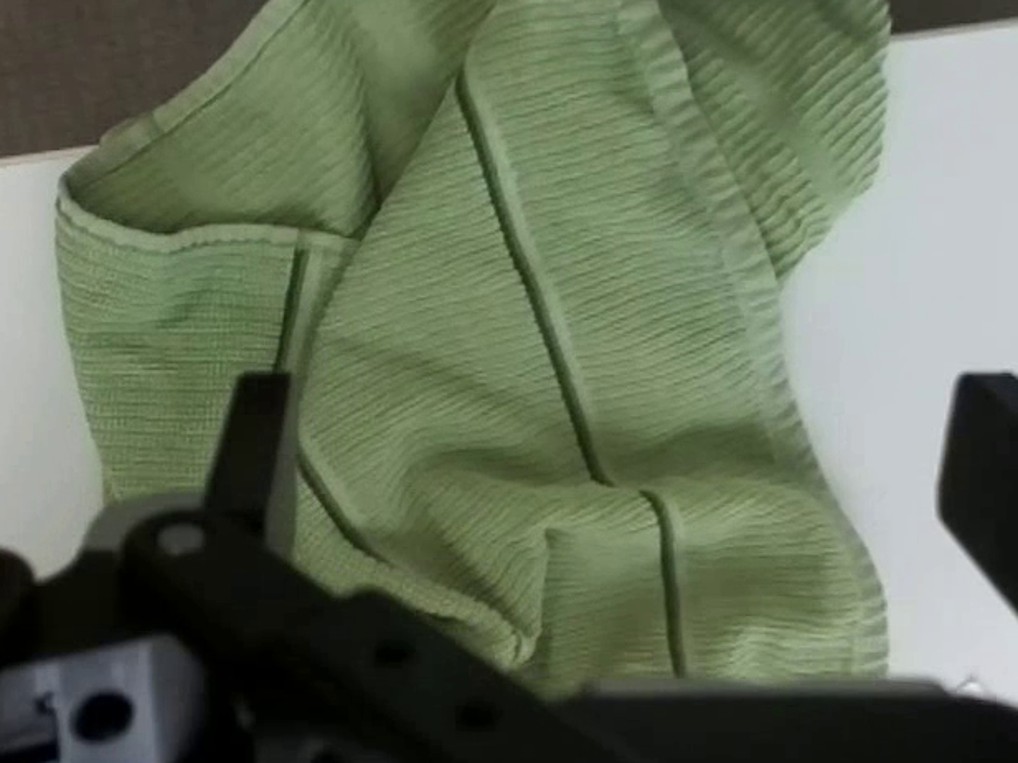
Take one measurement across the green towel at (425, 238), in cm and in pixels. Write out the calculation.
Actual span ≈ 23.4 cm
Edge pixels: (58, 237), (817, 241)
Apparent span = √((817 - 58)² + (241 - 237)²) = 759 px
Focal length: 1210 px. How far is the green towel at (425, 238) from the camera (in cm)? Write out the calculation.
Distance = focal length × actual span / apparent span = 1210 × 23.4 / 759 = 37.3 cm
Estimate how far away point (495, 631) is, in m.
0.369
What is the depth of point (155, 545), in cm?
11.3
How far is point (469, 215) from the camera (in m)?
0.368
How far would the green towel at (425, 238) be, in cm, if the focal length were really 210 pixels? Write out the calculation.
Distance = focal length × actual span / apparent span = 210 × 23.4 / 759 = 6.5 cm
